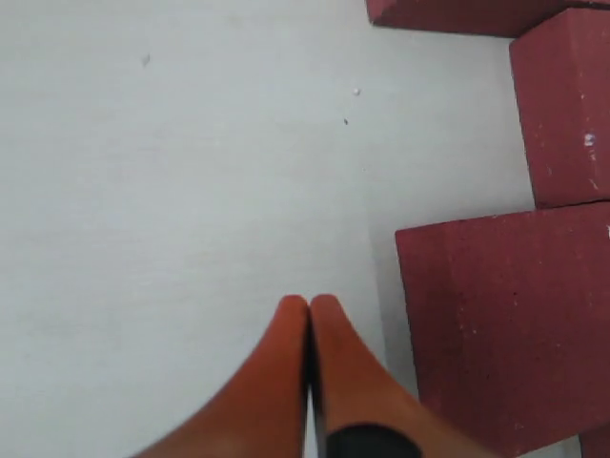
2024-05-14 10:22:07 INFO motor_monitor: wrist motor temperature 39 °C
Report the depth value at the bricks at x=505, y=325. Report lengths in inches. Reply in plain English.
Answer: It's roughly 9.4 inches from the lens.
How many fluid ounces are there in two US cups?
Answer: There are 16 US fluid ounces in two US cups.
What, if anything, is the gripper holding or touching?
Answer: The gripper does not appear to be holding anything.
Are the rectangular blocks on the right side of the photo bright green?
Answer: No, they are dark red.
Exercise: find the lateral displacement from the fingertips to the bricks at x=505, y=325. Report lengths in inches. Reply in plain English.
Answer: 4.0 inches right to line up with the bricks at x=505, y=325.
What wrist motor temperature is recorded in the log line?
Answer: 39 °C
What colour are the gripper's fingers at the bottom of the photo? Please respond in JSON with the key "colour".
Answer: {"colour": "orange"}
